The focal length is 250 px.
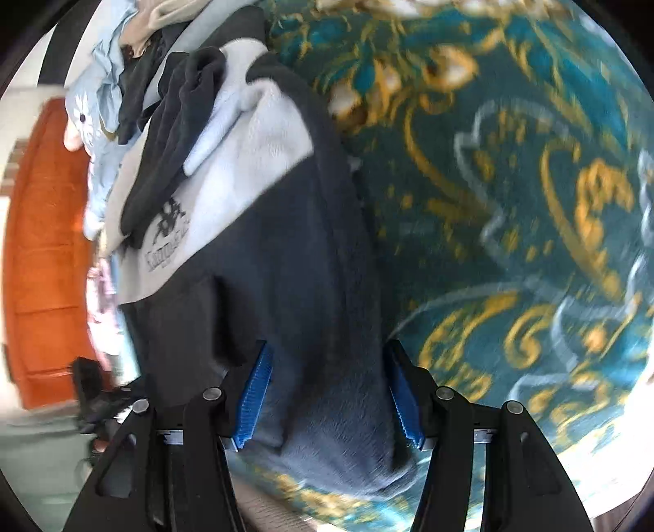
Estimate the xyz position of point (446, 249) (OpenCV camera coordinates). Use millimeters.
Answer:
(54, -13, 102)

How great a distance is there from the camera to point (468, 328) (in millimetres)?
99

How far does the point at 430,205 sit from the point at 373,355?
7.2 cm

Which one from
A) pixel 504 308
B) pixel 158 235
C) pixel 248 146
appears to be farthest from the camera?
pixel 158 235

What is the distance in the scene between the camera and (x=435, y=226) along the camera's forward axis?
4.06 inches

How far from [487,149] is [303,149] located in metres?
0.093

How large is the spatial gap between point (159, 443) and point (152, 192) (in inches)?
8.85

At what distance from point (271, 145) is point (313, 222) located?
0.057 metres

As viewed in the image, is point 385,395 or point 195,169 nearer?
point 385,395

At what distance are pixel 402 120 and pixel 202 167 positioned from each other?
158 mm

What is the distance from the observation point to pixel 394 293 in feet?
0.383

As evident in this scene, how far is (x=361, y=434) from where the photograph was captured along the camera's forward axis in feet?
0.338

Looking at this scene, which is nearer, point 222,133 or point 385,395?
point 385,395

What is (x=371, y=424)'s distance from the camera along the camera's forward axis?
10.2 centimetres

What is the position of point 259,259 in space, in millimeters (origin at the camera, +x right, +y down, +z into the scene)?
(-38, -12, 142)

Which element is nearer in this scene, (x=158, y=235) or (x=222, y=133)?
(x=222, y=133)

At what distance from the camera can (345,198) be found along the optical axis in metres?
0.113

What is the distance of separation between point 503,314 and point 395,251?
0.060 metres

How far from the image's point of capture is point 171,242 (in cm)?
20.2

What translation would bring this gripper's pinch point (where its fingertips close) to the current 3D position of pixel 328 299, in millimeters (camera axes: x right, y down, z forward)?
(0, -27, -9)

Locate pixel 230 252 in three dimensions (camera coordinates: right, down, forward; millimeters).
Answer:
(-62, -18, 154)

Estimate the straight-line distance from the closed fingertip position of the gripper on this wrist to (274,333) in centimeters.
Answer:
3.3

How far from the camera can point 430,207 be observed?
0.103m

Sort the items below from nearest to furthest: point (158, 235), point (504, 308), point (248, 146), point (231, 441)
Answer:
point (231, 441) → point (504, 308) → point (248, 146) → point (158, 235)

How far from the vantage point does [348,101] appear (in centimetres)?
11.7

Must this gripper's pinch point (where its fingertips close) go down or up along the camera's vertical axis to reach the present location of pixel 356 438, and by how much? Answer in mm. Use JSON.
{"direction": "down", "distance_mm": 40}

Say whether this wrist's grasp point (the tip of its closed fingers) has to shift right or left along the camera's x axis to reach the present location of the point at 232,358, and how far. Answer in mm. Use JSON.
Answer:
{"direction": "left", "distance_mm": 66}
